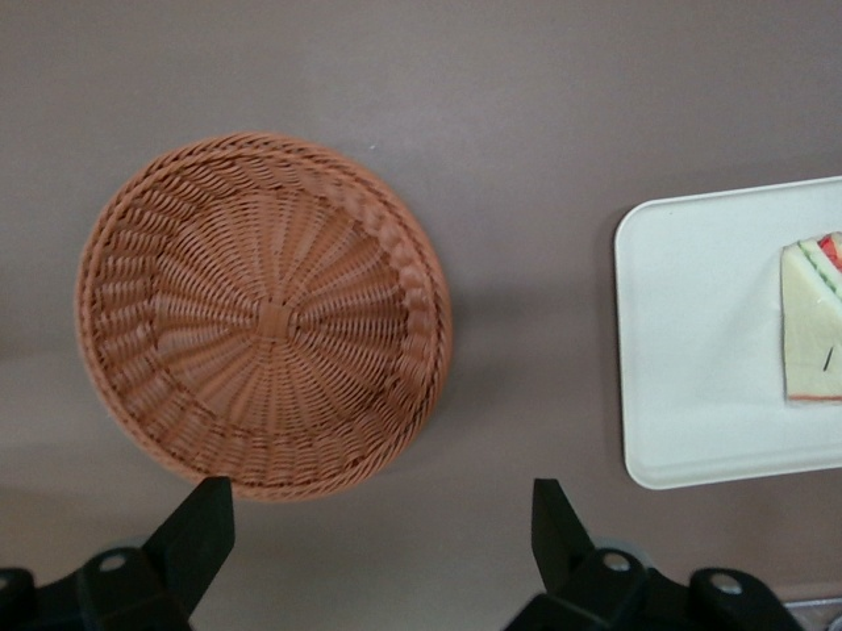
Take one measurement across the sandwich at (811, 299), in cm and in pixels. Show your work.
Real size ≈ 13.8 cm
Edges: (811, 239), (811, 400)
Size in the image = 400 - 239 = 161 px
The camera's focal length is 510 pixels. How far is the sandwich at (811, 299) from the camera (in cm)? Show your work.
Depth = focal length · real size / size in the image = 510 · 13.8 / 161 = 43.7 cm
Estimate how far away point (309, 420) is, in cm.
45.5
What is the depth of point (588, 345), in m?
0.455
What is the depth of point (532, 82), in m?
0.408
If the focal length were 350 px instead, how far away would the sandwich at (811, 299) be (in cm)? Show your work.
Depth = focal length · real size / size in the image = 350 · 13.8 / 161 = 30.0 cm
